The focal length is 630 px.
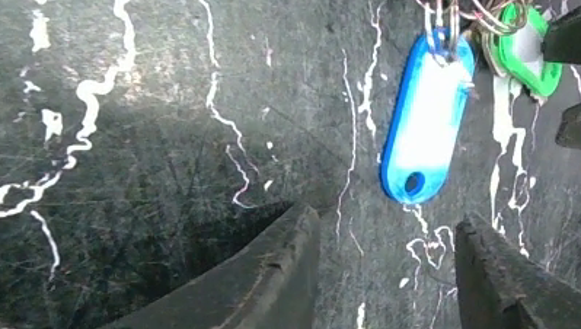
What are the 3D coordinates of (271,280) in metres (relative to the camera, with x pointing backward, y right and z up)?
(-0.097, -0.002, -0.017)

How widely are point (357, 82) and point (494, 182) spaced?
80 mm

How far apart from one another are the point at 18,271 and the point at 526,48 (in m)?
0.150

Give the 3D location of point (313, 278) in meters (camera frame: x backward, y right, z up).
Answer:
(-0.141, 0.006, -0.025)

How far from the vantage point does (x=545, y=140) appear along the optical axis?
0.221 m

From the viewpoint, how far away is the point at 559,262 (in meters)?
0.259

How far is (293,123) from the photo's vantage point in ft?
0.468

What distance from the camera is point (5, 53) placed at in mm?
103

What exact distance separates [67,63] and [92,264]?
37 mm

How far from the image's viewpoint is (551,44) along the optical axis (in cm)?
19.1

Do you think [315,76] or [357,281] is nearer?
[315,76]

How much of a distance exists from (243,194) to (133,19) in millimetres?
44

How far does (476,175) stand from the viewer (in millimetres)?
197

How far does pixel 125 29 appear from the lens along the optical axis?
0.113 meters

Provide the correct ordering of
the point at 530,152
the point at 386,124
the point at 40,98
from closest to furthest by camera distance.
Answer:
the point at 40,98 < the point at 386,124 < the point at 530,152

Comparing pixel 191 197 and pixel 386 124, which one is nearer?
pixel 191 197

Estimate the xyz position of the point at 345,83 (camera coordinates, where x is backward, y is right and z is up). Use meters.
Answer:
(-0.149, 0.014, 0.019)

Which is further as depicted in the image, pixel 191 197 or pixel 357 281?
pixel 357 281

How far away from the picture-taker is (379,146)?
0.163 metres

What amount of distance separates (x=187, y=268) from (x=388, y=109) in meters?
0.064

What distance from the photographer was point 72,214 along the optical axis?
11.6cm

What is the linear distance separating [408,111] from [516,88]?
0.059 metres

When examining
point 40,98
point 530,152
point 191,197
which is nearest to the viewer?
point 40,98
